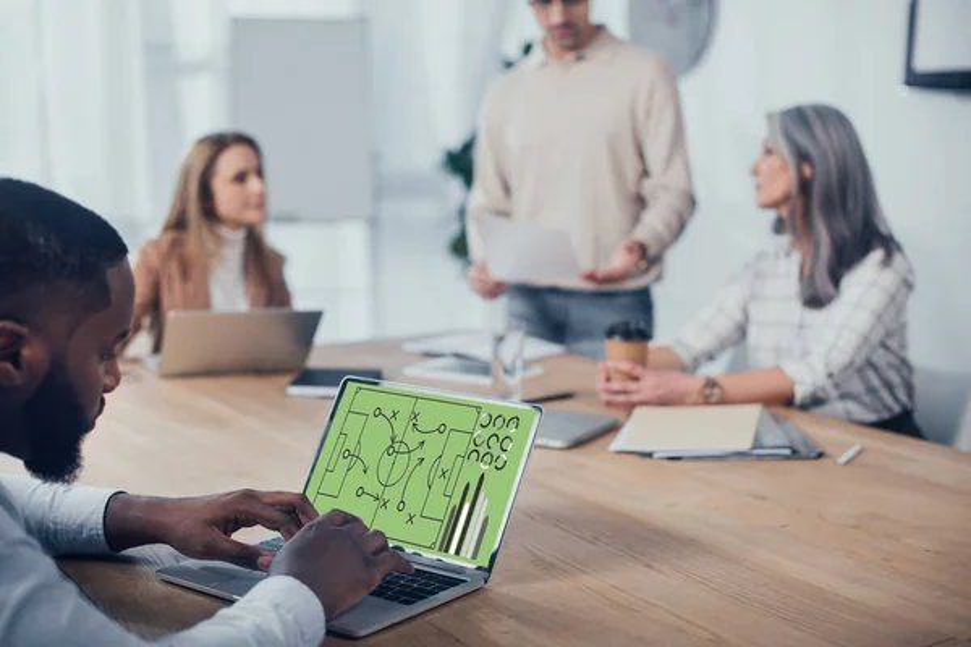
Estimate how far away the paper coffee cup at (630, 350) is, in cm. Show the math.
Opposite edges: (625, 320), (625, 378)
Real size ≈ 11.2 cm
Apparent size = 378 − 320 = 58 px
Focal length ≈ 1180 px
Distance = focal length × real size / apparent size = 1180 × 11.2 / 58 = 227.9 cm
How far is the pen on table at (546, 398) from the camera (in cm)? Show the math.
Opposite edges: (524, 402), (576, 393)
Real size ≈ 10.1 cm
Apparent size = √((576 − 524)² + (402 − 393)²) = 53 px
Distance = focal length × real size / apparent size = 1180 × 10.1 / 53 = 224.9 cm
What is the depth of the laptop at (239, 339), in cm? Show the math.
Opposite edges: (160, 344), (314, 341)
Real size ≈ 31.5 cm
Apparent size = √((314 − 160)² + (344 − 341)²) = 154 px
Distance = focal length × real size / apparent size = 1180 × 31.5 / 154 = 241.4 cm
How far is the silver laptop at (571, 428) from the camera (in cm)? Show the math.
Opposite edges: (540, 419), (617, 426)
Real size ≈ 12.8 cm
Apparent size = √((617 − 540)² + (426 − 419)²) = 77 px
Distance = focal length × real size / apparent size = 1180 × 12.8 / 77 = 196.2 cm
